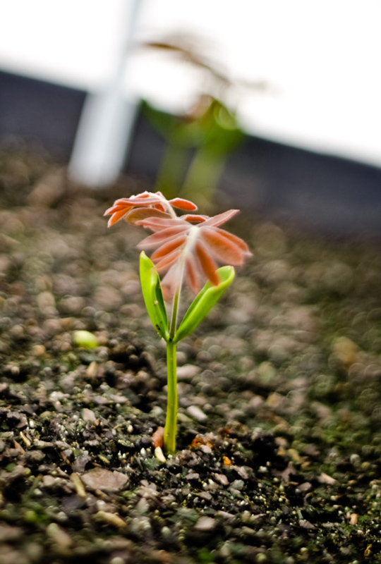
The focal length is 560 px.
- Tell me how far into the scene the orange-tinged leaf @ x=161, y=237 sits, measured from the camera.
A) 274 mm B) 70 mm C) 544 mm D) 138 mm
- D
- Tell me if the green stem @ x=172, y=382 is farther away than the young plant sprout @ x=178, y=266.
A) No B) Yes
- B
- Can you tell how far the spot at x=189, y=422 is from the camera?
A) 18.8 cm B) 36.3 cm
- A
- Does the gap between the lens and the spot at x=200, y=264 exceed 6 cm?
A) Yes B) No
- A
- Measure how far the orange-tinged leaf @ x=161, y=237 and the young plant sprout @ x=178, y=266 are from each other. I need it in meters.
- 0.010 m.
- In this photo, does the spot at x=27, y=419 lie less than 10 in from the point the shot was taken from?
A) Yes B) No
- A
